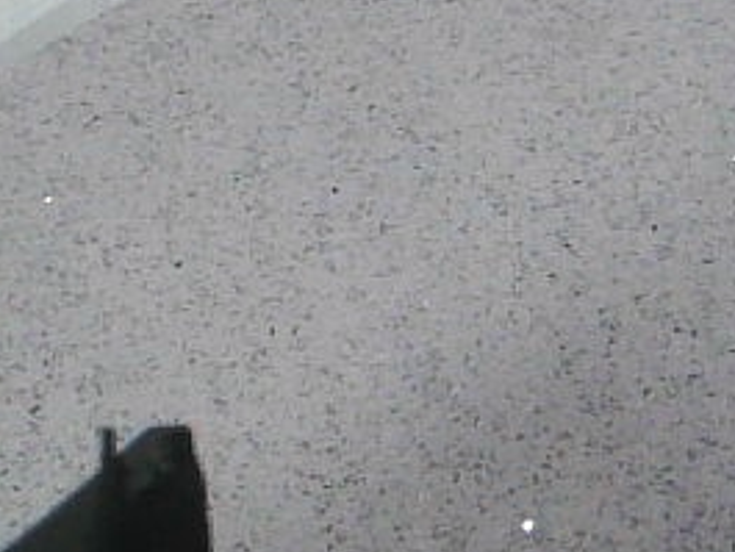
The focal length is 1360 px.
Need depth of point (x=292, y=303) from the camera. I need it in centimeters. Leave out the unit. 45.7
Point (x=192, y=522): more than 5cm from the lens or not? yep
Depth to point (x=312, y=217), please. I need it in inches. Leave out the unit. 18.5
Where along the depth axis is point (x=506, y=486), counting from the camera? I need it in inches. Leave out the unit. 16.4
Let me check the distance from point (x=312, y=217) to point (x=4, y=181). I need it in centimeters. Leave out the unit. 11.0
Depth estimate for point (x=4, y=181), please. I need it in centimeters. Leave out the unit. 49.8
